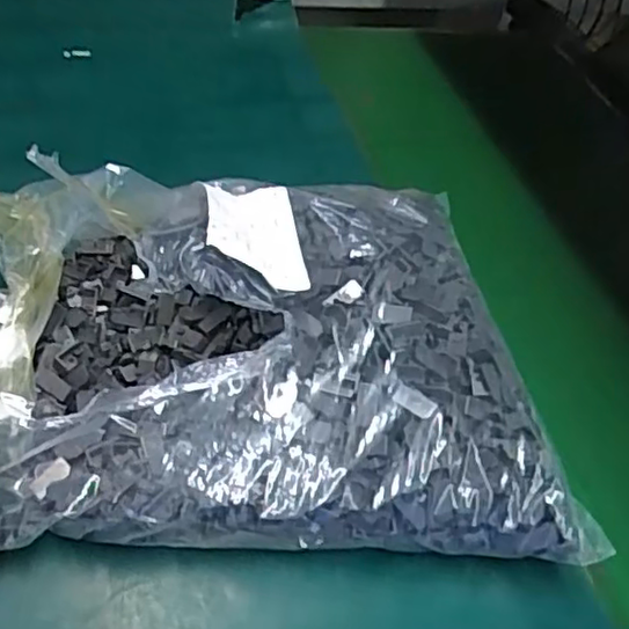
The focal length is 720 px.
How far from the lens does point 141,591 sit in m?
0.351

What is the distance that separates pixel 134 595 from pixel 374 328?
0.178 m

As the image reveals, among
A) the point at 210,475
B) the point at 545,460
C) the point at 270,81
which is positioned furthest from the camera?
the point at 270,81

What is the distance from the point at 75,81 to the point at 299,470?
0.467m

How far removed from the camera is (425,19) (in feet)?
2.909

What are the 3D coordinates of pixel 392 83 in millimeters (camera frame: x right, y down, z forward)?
(73, -220, 697)

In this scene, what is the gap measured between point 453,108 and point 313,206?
12.50 inches

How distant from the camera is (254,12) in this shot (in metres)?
0.730

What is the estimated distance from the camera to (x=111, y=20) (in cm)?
70.8

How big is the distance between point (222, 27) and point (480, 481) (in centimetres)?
54.6

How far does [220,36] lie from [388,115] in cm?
19.6

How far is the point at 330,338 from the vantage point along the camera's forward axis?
1.195ft

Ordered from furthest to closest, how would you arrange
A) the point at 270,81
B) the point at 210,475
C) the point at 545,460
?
1. the point at 270,81
2. the point at 545,460
3. the point at 210,475

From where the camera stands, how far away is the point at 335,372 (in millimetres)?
354

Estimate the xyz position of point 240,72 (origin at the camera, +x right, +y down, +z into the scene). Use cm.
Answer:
(-7.0, -22.8, 67.4)

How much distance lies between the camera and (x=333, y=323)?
0.367 m

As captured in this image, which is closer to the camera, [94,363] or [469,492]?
[469,492]

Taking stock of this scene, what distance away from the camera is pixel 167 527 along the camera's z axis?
0.341m

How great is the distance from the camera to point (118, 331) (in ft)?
1.344

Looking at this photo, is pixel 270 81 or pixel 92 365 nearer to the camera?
pixel 92 365

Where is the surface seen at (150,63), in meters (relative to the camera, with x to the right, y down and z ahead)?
(-0.156, -0.238, 0.669)

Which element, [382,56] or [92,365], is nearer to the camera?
[92,365]

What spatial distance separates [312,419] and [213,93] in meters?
0.406
